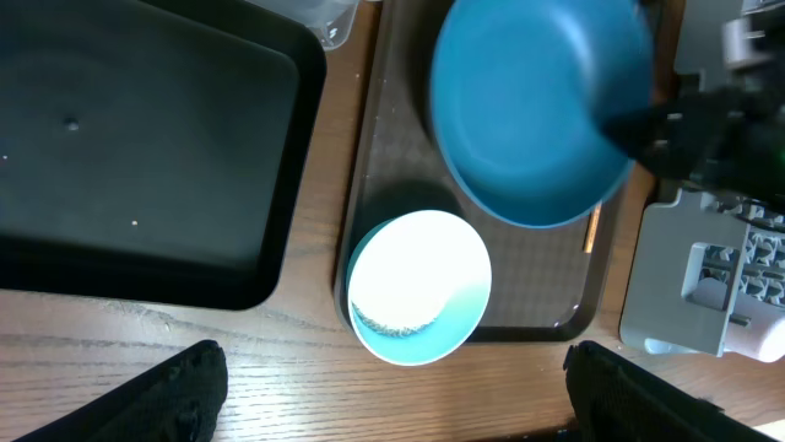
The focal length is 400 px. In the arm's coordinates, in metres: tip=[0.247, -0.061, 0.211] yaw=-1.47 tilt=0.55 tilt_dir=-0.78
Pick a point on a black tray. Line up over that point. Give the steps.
Black tray: pixel (162, 90)
Going straight down, the gripper lands at: (269, 236)
Gap right in the picture ≈ -0.064 m
Gap up in the picture ≈ 0.097 m
Picture right, in the arm's axes = (cos(yaw), sin(yaw)) = (cos(-1.47), sin(-1.47)) = (0.101, -0.995)
Picture up, in the arm's axes = (-sin(yaw), cos(yaw)) = (0.995, 0.101)
Move = gap right × picture right + gap up × picture up = -0.064 × (0.101, -0.995) + 0.097 × (0.995, 0.101) = (0.090, 0.073) m
Goal = tip + move = (0.247, -0.061) + (0.090, 0.073) = (0.337, 0.012) m
Length of the move = √(0.090² + 0.073²) = 0.116 m
Lined up to begin with (within 0.02 m)? 0.116 ≥ 0.02, so no
